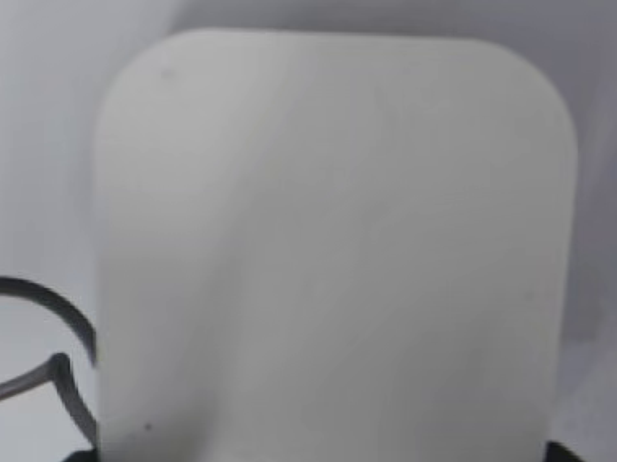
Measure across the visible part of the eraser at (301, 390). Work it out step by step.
Real size ≈ 6.2 cm
Endpoints: (100, 389), (551, 392)
Apparent size = √((551 − 100)² + (392 − 389)²) = 451 px
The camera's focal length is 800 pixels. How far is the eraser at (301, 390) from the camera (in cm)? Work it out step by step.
Distance from the camera = focal length × real size ÷ apparent size = 800 × 6.2 ÷ 451 = 11.0 cm
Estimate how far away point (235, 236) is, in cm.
10.7
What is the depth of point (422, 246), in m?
0.106
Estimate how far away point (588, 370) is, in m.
0.151
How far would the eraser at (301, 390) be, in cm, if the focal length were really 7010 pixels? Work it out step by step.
Distance from the camera = focal length × real size ÷ apparent size = 7010 × 6.2 ÷ 451 = 96.4 cm
